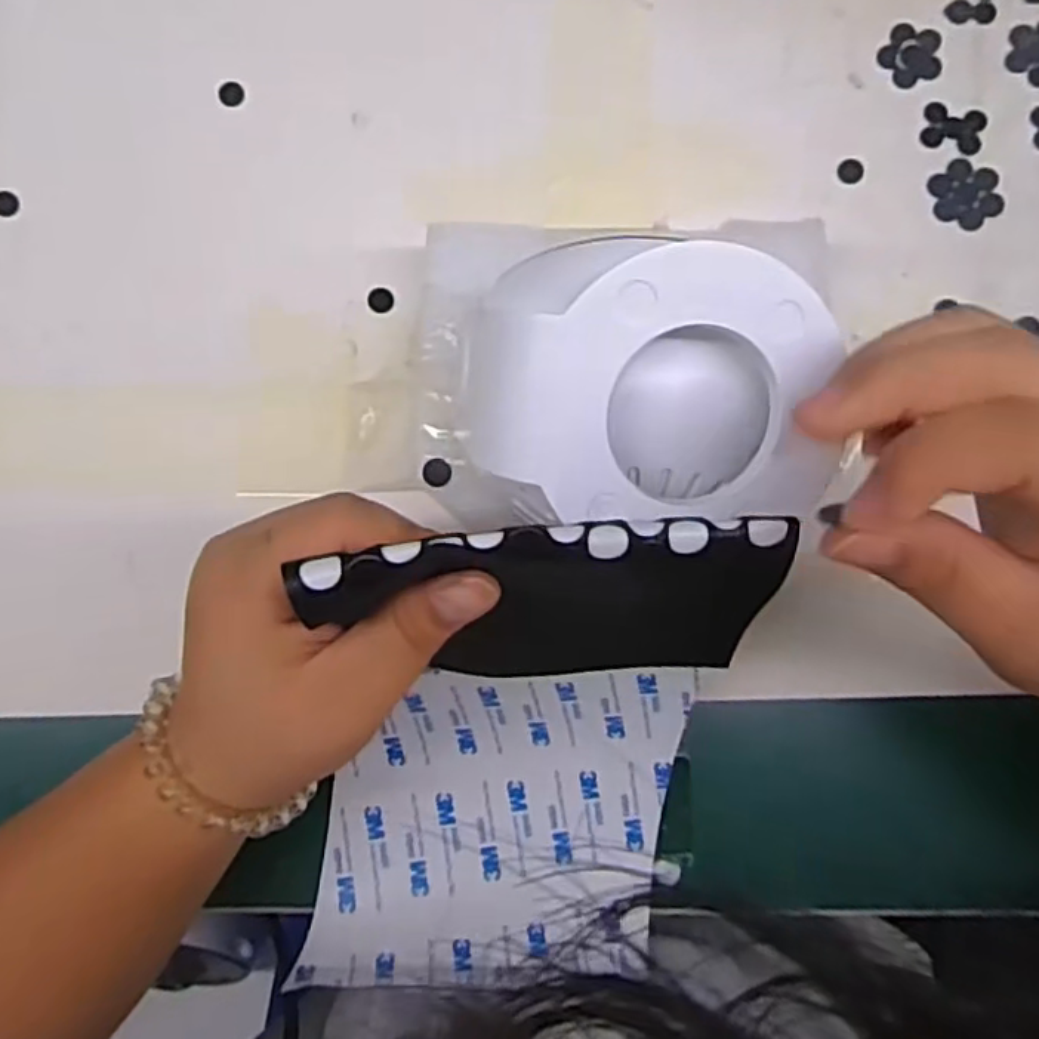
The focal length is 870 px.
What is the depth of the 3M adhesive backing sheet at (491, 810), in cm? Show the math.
Opposite edges: (286, 988), (695, 673)
Actual size ≈ 18.9 cm
Apparent size = √((695 − 286)² + (988 − 673)²) = 516 px
Depth = focal length × actual size ÷ apparent size = 870 × 18.9 ÷ 516 = 31.9 cm
